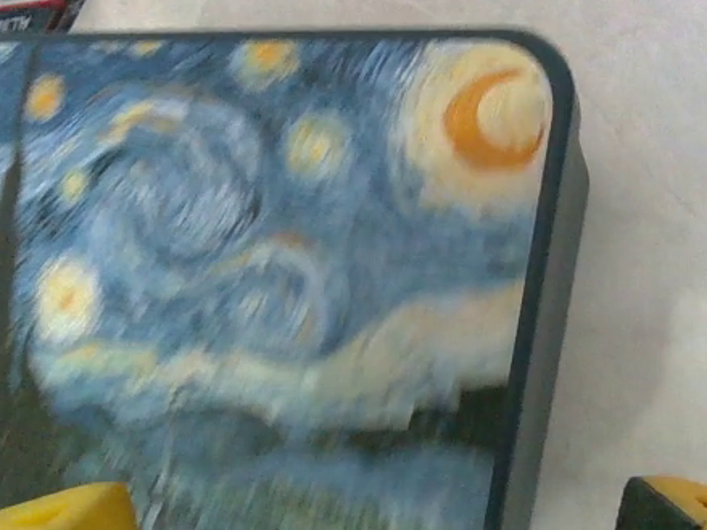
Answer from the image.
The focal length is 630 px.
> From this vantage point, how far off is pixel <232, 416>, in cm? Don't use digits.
fourteen centimetres
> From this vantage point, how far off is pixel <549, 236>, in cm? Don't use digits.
eleven centimetres
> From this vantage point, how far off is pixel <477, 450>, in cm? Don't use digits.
eleven centimetres
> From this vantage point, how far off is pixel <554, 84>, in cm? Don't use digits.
twelve centimetres
